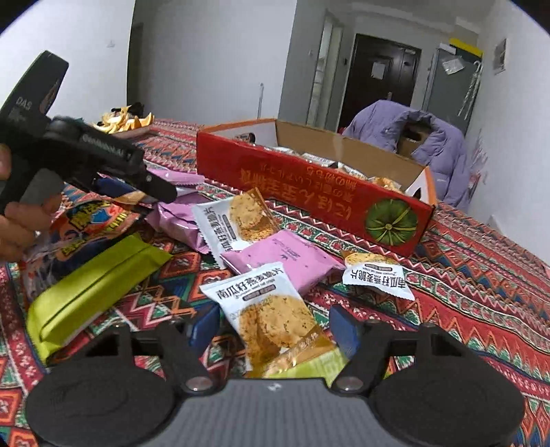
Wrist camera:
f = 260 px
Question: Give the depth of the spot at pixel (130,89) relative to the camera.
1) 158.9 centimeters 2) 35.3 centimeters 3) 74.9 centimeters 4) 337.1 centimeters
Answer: 4)

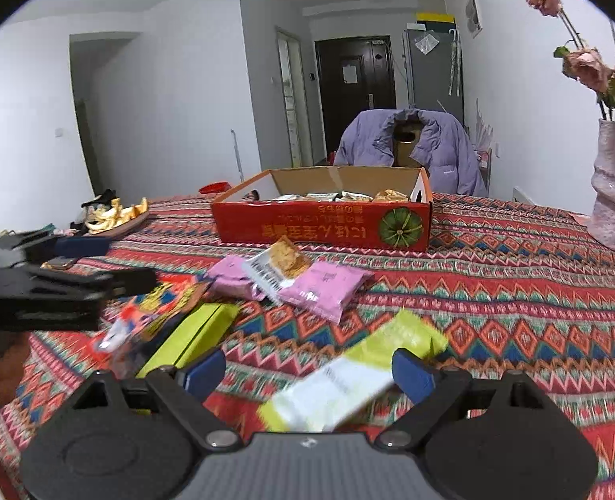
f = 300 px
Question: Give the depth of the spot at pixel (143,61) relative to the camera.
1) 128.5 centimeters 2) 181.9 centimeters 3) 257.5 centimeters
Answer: 3)

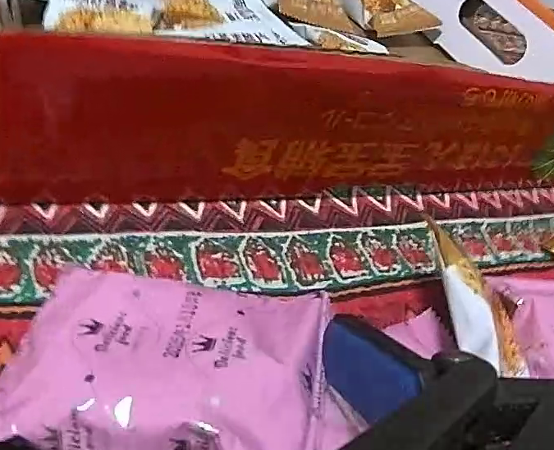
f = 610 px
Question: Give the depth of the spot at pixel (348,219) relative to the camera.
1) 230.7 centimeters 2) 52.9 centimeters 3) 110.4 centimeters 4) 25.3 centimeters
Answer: 4)

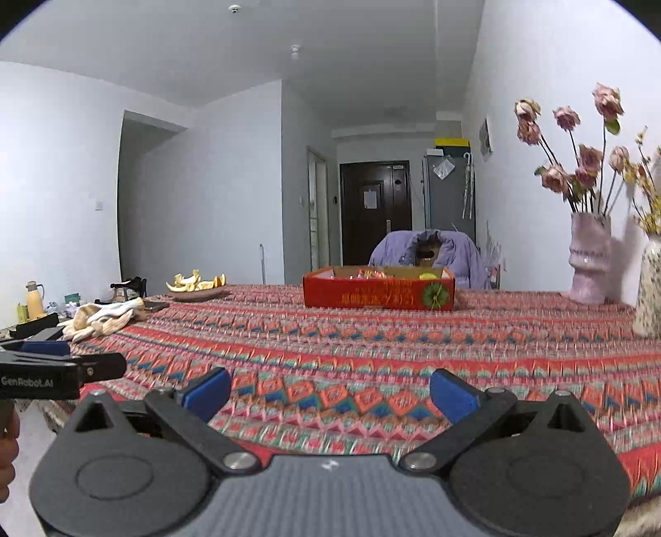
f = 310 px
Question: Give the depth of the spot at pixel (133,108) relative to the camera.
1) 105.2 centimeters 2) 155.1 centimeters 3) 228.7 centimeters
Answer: 3)

